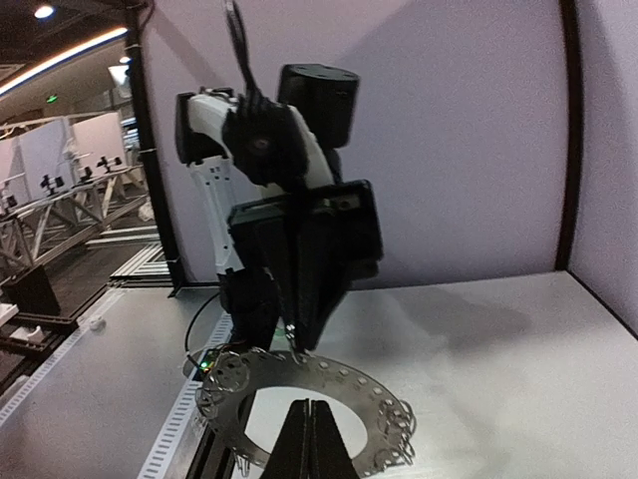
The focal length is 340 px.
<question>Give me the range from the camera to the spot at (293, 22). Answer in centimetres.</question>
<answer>Roughly 61.3 cm from the viewpoint.</answer>
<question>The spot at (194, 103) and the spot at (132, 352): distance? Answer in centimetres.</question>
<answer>Approximately 49.3 cm.</answer>
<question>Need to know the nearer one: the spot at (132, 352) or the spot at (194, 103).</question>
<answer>The spot at (194, 103), it seems.</answer>
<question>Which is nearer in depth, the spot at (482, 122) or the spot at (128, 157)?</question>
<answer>Should be the spot at (482, 122).</answer>
